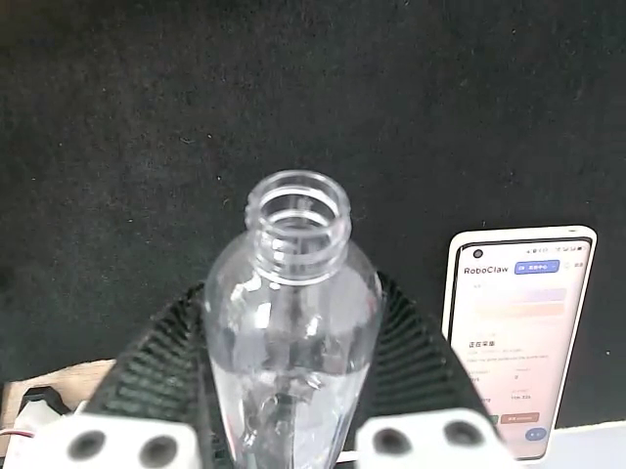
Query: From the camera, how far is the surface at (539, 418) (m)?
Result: 0.280 meters
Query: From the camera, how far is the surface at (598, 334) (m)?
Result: 0.262 meters
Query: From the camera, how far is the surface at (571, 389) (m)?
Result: 0.278 meters
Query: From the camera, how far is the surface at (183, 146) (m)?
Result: 0.213 meters
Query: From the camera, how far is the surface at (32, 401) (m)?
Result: 0.256 meters
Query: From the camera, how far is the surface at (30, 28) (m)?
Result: 0.192 meters
